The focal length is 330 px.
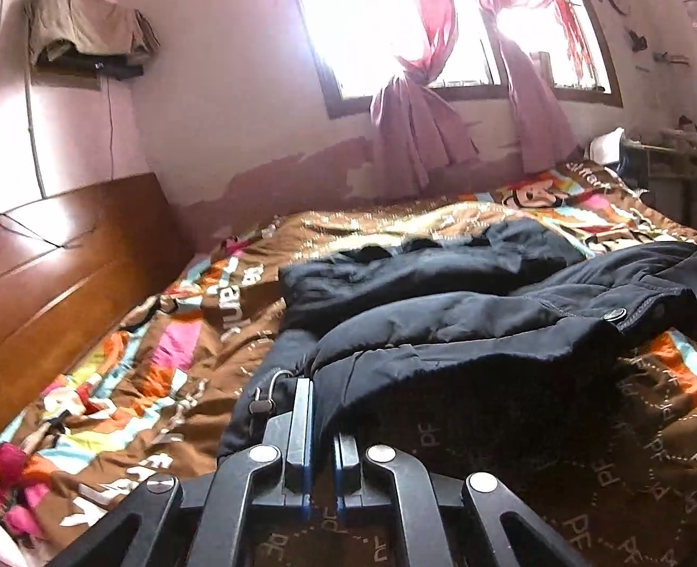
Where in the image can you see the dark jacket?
[458, 318]

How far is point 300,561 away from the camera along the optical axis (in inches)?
8.05

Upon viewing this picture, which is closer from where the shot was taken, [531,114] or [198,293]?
[198,293]

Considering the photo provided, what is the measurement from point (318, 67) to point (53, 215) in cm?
125.8

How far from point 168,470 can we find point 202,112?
1.572 metres

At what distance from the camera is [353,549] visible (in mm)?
215

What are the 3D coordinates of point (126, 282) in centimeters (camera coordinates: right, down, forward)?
(-79.8, -1.4, 100.8)

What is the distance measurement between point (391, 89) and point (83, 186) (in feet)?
4.418

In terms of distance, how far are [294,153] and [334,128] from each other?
220 millimetres

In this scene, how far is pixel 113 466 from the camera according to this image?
316mm

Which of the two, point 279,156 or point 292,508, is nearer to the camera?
point 292,508

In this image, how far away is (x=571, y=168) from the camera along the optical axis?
4.151ft

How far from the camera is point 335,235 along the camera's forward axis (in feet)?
3.660

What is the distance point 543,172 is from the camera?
1.365m

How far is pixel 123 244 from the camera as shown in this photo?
1041mm

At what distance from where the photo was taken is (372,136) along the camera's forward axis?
4.667ft

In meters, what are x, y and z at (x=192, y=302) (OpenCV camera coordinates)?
(-0.396, 0.045, 0.778)

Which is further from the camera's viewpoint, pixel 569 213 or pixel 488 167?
pixel 488 167
